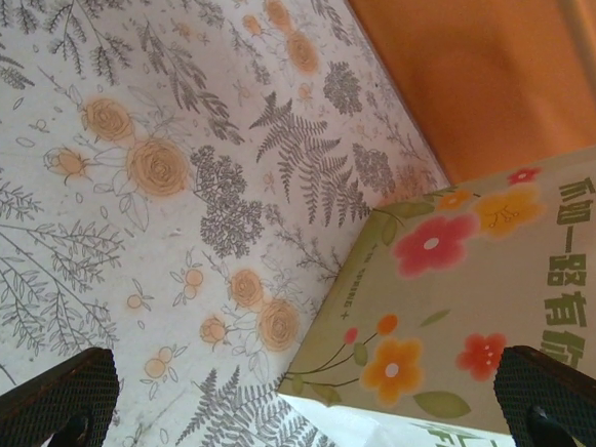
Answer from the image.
the surface at (176, 184) observed depth = 0.274 m
sensor-to-surface at (302, 296) distance = 0.331 m
point-to-point distance the surface at (438, 144)–the surface at (126, 196) = 0.434 m
